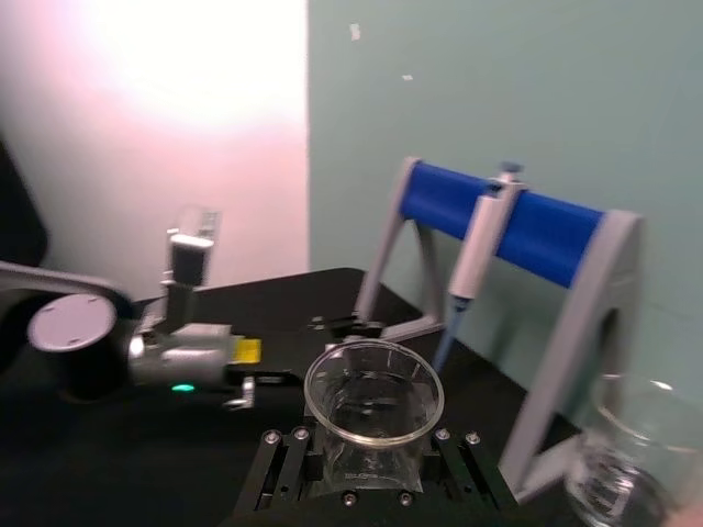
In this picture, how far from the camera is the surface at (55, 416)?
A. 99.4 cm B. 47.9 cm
B.
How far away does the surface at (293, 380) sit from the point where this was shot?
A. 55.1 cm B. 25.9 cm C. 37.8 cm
C.
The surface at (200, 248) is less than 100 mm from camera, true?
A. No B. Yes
A.
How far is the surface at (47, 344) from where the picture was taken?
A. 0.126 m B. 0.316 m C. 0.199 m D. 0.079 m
B.
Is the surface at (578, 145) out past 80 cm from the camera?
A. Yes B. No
B.
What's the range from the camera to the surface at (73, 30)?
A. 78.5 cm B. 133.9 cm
A.
